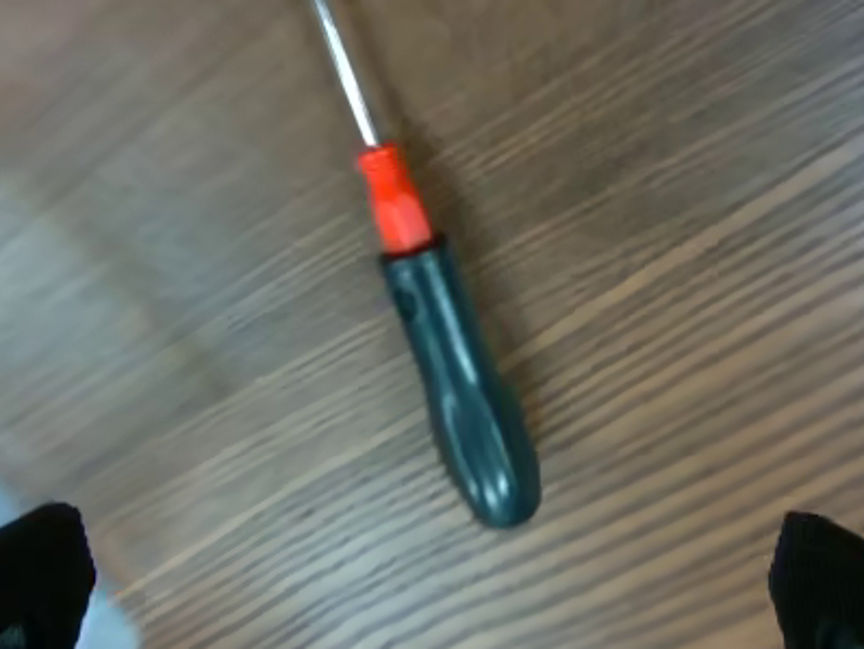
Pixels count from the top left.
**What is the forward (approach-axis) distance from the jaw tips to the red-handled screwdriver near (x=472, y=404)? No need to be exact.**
7cm.

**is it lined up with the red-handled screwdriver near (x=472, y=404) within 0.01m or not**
No.

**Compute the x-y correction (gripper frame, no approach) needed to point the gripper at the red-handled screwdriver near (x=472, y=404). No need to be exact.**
1cm to the right; 2cm down.

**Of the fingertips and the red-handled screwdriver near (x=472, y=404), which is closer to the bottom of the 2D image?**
The fingertips.

